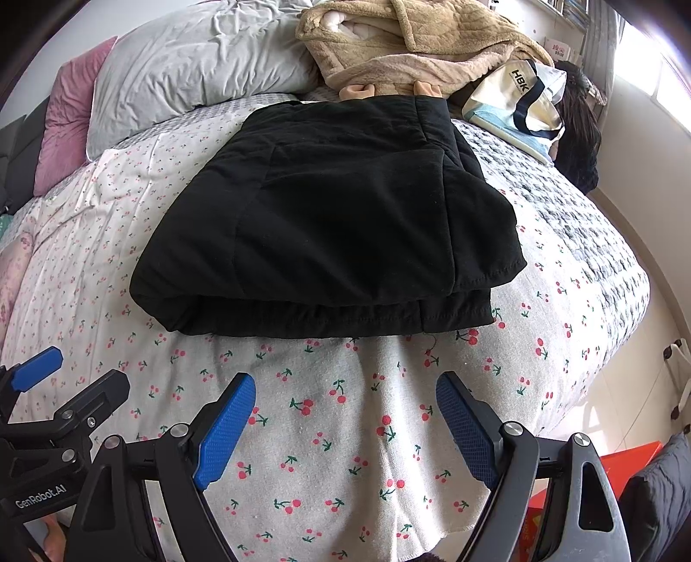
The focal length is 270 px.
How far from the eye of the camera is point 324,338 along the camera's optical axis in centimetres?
19.6

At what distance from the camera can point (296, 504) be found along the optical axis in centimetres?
13.6

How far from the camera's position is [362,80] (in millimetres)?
420

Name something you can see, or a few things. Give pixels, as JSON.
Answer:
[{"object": "white HBK tote bag", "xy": [523, 103]}, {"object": "red box", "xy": [626, 466]}, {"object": "beige fleece robe", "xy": [410, 43]}]

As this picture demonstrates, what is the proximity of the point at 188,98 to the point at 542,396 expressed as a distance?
974 millimetres

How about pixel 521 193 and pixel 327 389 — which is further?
pixel 521 193

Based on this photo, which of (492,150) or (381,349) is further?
(492,150)

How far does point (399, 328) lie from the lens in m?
0.173

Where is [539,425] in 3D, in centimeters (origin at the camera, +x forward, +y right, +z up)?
(14.2, 14.3, -9.0)

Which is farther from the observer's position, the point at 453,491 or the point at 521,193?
the point at 521,193

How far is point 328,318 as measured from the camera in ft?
0.585

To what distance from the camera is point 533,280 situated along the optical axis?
0.625 feet

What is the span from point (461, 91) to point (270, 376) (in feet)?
2.166

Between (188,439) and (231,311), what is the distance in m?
0.131

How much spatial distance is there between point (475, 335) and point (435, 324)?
0.037m

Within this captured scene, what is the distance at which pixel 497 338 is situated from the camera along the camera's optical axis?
17.1cm

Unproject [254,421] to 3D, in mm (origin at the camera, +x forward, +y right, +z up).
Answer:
(167, -64, -84)

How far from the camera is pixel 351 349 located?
19.1 cm
